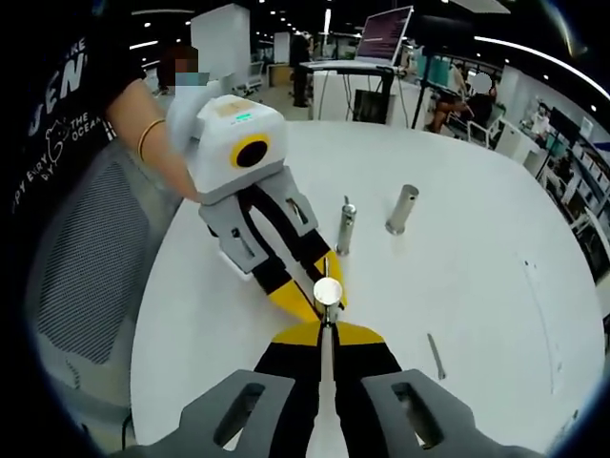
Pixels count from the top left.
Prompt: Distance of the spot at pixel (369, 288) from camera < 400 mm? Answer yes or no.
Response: Yes

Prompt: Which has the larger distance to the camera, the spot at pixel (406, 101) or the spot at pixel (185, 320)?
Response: The spot at pixel (406, 101)

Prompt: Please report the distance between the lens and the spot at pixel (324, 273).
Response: 153 mm

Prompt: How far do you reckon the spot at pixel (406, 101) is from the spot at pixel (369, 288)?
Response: 2012 mm

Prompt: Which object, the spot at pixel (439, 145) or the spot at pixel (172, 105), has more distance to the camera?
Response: The spot at pixel (439, 145)

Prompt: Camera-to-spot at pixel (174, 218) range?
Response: 255 mm

